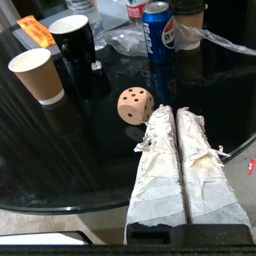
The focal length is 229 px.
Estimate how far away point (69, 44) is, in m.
0.52
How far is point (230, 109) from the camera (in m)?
0.42
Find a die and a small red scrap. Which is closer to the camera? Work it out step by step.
Die: pixel (136, 105), depth ≈ 38.7 cm
Small red scrap: pixel (251, 166), depth ≈ 82.0 cm
Depths: 38.7 < 82.0
Answer: die
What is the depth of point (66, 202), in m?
0.34
